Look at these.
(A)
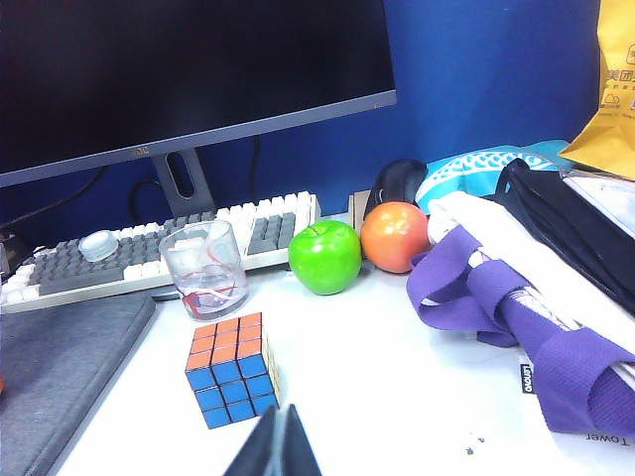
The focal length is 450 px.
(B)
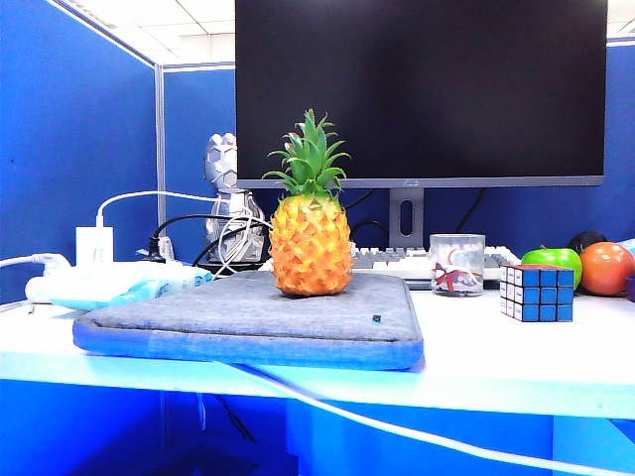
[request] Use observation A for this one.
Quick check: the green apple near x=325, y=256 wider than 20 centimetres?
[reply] no
